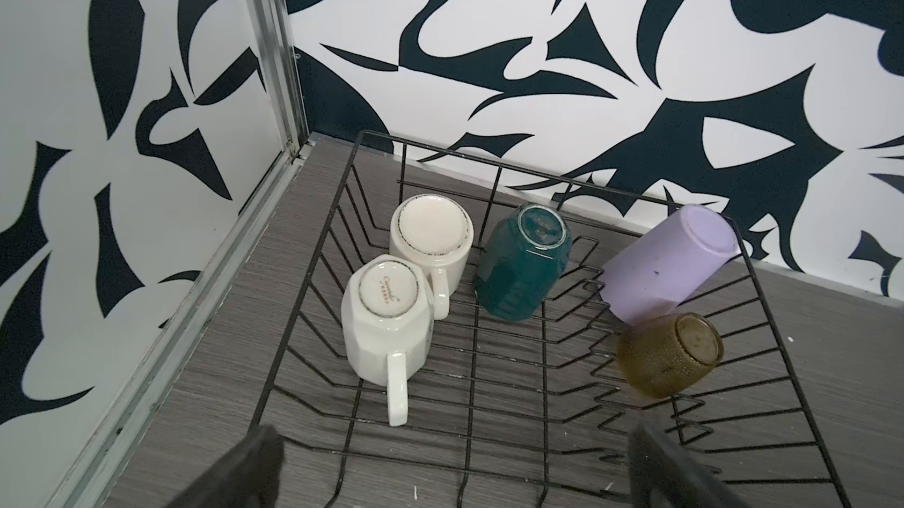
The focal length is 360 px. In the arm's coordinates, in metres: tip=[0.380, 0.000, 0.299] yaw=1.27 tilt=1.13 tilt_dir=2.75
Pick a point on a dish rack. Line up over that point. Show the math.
Dish rack: at (493, 487)
Going straight down, the gripper lands at: (391, 507)
Gap right in the picture ≈ 0.092 m
Gap up in the picture ≈ 0.015 m
Picture right, in the arm's axes = (cos(yaw), sin(yaw)) = (cos(1.27), sin(1.27)) = (0.296, 0.955)
Picture up, in the arm's axes = (-sin(yaw), cos(yaw)) = (-0.955, 0.296)
Move = gap right × picture right + gap up × picture up = 0.092 × (0.296, 0.955) + 0.015 × (-0.955, 0.296) = (0.013, 0.092) m
New position = tip + move = (0.380, 0.000) + (0.013, 0.092) = (0.393, 0.092) m
Length of the move = √(0.013² + 0.092²) = 0.093 m
Lined up to begin with (within 0.02 m)? 0.093 ≥ 0.02, so no
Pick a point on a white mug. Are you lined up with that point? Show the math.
White mug: at (432, 227)
Going straight down, the gripper lands at: (391, 507)
Gap right in the picture ≈ 0.015 m
Gap up in the picture ≈ 0.201 m
Picture right, in the arm's axes = (cos(yaw), sin(yaw)) = (cos(1.27), sin(1.27)) = (0.296, 0.955)
Picture up, in the arm's axes = (-sin(yaw), cos(yaw)) = (-0.955, 0.296)
Move = gap right × picture right + gap up × picture up = 0.015 × (0.296, 0.955) + 0.201 × (-0.955, 0.296) = (-0.188, 0.074) m
New position = tip + move = (0.380, 0.000) + (-0.188, 0.074) = (0.192, 0.074) m
Length of the move = √((-0.188)² + 0.074²) = 0.202 m
Lined up (within 0.02 m)? 0.202 ≥ 0.02, so no
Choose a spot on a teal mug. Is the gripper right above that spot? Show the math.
Teal mug: at (525, 252)
Going straight down, the gripper lands at: (391, 507)
Gap right in the picture ≈ 0.096 m
Gap up in the picture ≈ 0.169 m
Picture right, in the arm's axes = (cos(yaw), sin(yaw)) = (cos(1.27), sin(1.27)) = (0.296, 0.955)
Picture up, in the arm's axes = (-sin(yaw), cos(yaw)) = (-0.955, 0.296)
Move = gap right × picture right + gap up × picture up = 0.096 × (0.296, 0.955) + 0.169 × (-0.955, 0.296) = (-0.133, 0.142) m
New position = tip + move = (0.380, 0.000) + (-0.133, 0.142) = (0.247, 0.142) m
Length of the move = √((-0.133)² + 0.142²) = 0.195 m
Lined up (within 0.02 m)? 0.195 ≥ 0.02, so no
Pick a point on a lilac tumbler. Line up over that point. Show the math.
Lilac tumbler: at (650, 277)
Going straight down, the gripper lands at: (391, 507)
Gap right in the picture ≈ 0.250 m
Gap up in the picture ≈ 0.184 m
Picture right, in the arm's axes = (cos(yaw), sin(yaw)) = (cos(1.27), sin(1.27)) = (0.296, 0.955)
Picture up, in the arm's axes = (-sin(yaw), cos(yaw)) = (-0.955, 0.296)
Move = gap right × picture right + gap up × picture up = 0.250 × (0.296, 0.955) + 0.184 × (-0.955, 0.296) = (-0.102, 0.293) m
New position = tip + move = (0.380, 0.000) + (-0.102, 0.293) = (0.278, 0.293) m
Length of the move = √((-0.102)² + 0.293²) = 0.310 m
Lined up to begin with (within 0.02 m)? 0.310 ≥ 0.02, so no
